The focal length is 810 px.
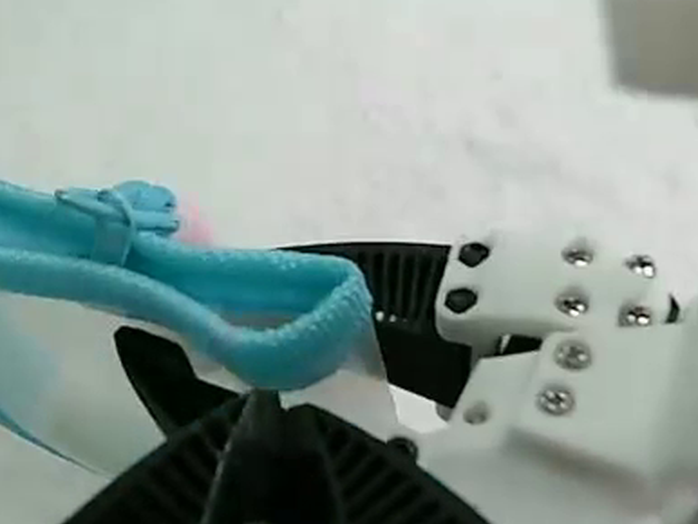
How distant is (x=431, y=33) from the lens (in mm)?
432

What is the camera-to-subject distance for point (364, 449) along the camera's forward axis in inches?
4.76

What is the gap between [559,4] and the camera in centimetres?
43.2

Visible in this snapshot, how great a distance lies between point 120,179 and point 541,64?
219mm

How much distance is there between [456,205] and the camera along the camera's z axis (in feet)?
1.284

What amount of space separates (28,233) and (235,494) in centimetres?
9.7

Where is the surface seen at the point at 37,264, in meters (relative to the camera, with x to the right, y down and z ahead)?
(-0.066, 0.001, 0.173)

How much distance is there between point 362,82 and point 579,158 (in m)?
0.115

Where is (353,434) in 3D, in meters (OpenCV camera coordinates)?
(0.001, 0.026, 0.124)

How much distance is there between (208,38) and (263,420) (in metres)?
0.350

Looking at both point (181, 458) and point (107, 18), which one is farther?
point (107, 18)

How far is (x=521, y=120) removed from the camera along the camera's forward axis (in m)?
0.407

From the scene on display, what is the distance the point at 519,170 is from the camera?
396 mm

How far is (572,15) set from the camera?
0.429 m

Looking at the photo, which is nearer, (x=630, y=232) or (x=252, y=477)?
(x=252, y=477)

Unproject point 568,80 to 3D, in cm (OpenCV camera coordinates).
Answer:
(10.9, -9.0, 41.4)

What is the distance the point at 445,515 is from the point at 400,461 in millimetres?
15

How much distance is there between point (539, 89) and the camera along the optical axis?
0.413 metres

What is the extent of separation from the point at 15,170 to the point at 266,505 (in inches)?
13.47

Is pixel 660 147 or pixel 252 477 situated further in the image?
pixel 660 147

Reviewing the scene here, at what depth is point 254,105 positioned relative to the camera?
423 mm
